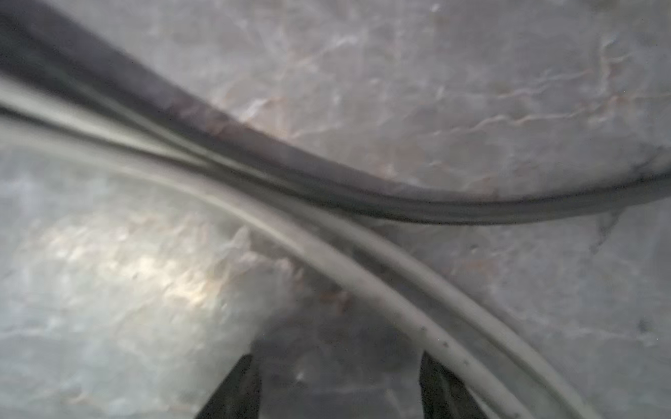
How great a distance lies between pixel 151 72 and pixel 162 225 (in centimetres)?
3.7

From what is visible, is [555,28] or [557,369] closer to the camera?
[555,28]

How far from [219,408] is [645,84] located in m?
0.14

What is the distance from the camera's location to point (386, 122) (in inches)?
3.55

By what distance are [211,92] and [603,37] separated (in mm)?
107

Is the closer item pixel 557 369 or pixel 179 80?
pixel 179 80

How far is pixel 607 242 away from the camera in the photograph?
10.3 cm

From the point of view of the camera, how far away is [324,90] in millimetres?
87

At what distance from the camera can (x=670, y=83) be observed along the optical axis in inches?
3.71

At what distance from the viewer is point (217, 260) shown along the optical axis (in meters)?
0.09

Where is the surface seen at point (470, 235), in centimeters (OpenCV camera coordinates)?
(3.9, 0.7, 9.9)

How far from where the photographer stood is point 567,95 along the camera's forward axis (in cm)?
9.3

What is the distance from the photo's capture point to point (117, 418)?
10.1 cm

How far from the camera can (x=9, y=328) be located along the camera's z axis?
0.306 feet

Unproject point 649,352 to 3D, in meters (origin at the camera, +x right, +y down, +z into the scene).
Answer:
(0.101, 0.042, 0.112)

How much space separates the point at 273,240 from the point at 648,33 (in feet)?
0.39

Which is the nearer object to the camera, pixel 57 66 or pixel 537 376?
pixel 57 66

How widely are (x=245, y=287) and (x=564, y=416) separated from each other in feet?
0.36

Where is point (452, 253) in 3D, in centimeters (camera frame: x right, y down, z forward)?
(3.4, 1.1, 9.9)

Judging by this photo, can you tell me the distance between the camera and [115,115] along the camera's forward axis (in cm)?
8.3
